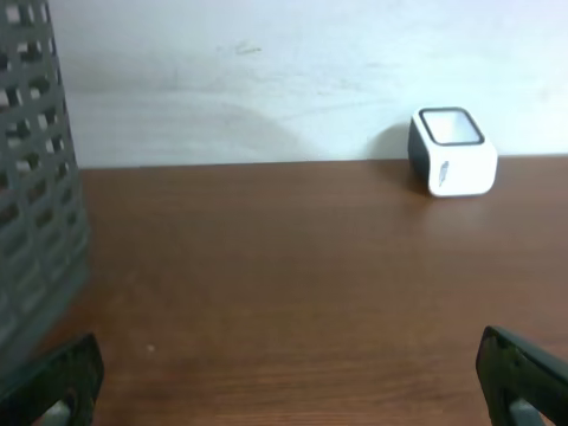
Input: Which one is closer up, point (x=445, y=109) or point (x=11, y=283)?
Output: That would be point (x=11, y=283).
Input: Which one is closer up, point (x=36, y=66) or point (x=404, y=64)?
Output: That would be point (x=36, y=66).
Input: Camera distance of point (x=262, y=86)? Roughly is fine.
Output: Estimated at 574 millimeters.
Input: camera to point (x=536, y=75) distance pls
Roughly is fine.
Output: Close to 562 millimeters.
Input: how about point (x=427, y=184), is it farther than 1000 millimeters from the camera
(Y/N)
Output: N
